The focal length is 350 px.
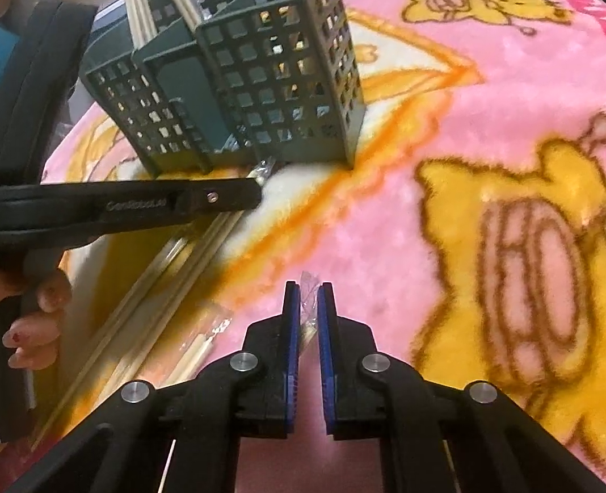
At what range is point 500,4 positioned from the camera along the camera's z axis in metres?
0.281

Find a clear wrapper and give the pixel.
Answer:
[310,295]

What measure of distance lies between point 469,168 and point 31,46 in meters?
0.219

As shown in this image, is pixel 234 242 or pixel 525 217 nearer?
pixel 525 217

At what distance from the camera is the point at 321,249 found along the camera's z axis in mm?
176

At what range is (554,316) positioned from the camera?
0.383 feet

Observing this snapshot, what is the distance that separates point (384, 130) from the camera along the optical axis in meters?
0.208

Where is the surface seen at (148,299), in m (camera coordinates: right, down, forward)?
(-0.092, 0.033, 0.192)

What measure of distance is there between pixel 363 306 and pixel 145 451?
0.111m

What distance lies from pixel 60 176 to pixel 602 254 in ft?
1.670

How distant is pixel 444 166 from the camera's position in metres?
0.180

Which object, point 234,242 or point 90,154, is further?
point 90,154

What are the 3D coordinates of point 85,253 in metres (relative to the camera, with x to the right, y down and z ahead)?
(-0.174, 0.010, 0.241)

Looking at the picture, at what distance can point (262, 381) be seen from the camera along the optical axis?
0.267ft

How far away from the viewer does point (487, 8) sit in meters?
0.281

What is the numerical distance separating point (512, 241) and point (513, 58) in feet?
0.600

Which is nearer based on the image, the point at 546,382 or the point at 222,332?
the point at 546,382

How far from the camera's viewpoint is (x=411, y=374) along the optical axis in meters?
0.078
